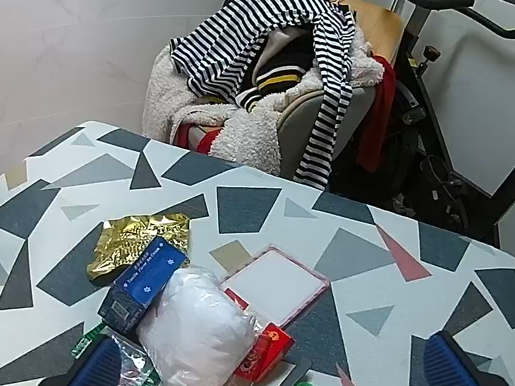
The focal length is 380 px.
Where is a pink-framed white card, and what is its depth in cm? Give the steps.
Position in the image: (277, 291)
Endpoints: (248, 263), (304, 308)
Apparent size = sqrt((304 - 248)**2 + (308 - 263)**2) = 72 px
Real size ~ 9.3 cm
Distance = focal length * real size / apparent size = 380 * 9.3 / 72 = 49.1 cm
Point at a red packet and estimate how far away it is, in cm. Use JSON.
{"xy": [264, 358], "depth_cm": 34.4}
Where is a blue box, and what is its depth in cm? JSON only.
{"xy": [145, 285], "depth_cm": 33.9}
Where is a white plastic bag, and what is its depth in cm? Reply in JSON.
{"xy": [200, 337], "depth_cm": 30.4}
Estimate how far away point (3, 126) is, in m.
0.982
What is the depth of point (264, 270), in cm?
48.0
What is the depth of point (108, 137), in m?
0.706
